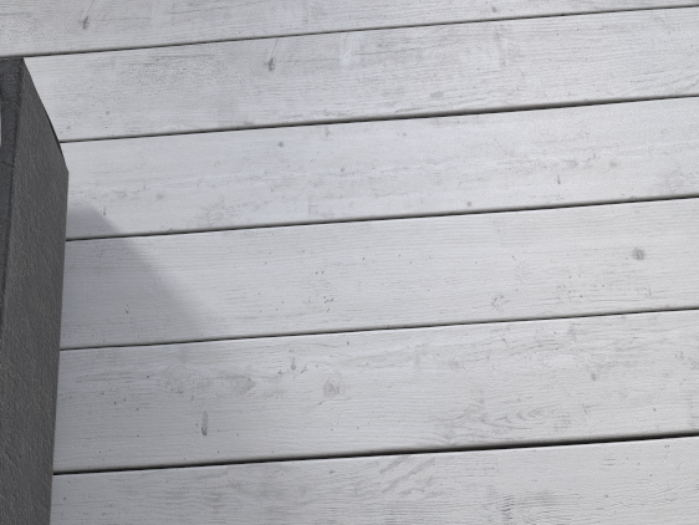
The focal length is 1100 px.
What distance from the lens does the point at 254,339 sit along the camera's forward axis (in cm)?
151

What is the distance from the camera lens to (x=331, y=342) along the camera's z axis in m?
1.51

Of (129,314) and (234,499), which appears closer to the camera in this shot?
(234,499)

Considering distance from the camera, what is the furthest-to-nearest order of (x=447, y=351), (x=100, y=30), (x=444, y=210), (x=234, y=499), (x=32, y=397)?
(x=100, y=30) > (x=444, y=210) > (x=447, y=351) > (x=234, y=499) > (x=32, y=397)

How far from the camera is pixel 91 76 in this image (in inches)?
67.6

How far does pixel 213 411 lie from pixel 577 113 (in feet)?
2.33

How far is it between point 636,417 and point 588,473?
0.10 metres

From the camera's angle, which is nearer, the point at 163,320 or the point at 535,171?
the point at 163,320

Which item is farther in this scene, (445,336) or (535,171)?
(535,171)

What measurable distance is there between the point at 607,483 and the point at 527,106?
579mm

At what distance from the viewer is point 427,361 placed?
150 cm

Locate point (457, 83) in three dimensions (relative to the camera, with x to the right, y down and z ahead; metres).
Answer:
(0.17, -0.28, 1.71)

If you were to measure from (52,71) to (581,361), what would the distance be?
3.02 ft

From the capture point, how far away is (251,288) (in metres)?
1.55

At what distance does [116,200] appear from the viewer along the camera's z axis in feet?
5.29

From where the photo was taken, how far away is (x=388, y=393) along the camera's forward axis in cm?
148

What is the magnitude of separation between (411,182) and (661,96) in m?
0.41

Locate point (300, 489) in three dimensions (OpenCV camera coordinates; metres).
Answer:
(-0.06, 0.29, 1.42)

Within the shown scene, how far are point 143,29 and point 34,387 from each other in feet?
2.29

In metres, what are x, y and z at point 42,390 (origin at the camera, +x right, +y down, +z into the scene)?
(-0.38, 0.16, 1.36)

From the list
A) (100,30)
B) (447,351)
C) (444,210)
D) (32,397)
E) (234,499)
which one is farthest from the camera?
(100,30)

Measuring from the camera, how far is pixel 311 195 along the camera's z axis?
162cm

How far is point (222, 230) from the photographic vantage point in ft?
5.25
